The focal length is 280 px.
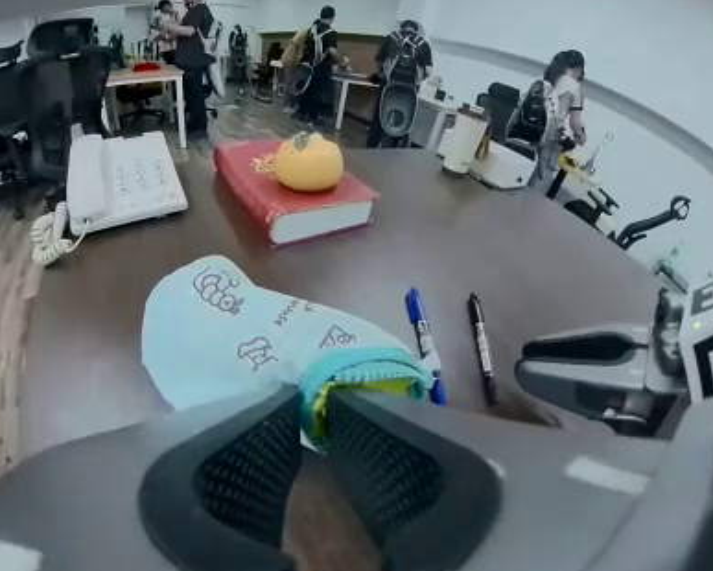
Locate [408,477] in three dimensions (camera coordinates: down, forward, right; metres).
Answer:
(0.058, 0.076, 0.017)

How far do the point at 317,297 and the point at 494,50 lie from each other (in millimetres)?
3434

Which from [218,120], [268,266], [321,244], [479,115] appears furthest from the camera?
[218,120]

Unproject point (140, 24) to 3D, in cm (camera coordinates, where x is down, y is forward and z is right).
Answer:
(-446.6, 259.8, -357.6)

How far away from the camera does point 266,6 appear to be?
3760mm

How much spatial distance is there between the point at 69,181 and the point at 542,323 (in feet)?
2.18

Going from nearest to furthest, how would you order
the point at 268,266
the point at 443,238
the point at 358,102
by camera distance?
the point at 268,266
the point at 443,238
the point at 358,102

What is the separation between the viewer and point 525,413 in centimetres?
25.0

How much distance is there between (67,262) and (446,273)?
491mm

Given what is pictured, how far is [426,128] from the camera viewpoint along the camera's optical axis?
2.94 meters

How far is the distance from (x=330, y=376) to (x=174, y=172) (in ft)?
1.32

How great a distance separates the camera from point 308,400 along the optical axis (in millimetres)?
113

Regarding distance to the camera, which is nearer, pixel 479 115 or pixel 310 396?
pixel 310 396

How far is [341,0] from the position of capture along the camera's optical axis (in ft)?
9.68

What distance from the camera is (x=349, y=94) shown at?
147.50 inches

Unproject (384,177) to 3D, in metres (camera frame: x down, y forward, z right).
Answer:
(-0.239, 0.589, 0.066)

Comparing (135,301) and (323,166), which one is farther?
(323,166)

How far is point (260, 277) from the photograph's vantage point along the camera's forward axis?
0.30m

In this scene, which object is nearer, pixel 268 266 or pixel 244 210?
pixel 268 266

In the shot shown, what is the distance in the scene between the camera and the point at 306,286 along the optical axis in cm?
30.3

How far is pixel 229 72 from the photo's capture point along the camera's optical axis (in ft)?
13.49

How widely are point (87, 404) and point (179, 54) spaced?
122.36 inches

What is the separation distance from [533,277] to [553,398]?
301mm
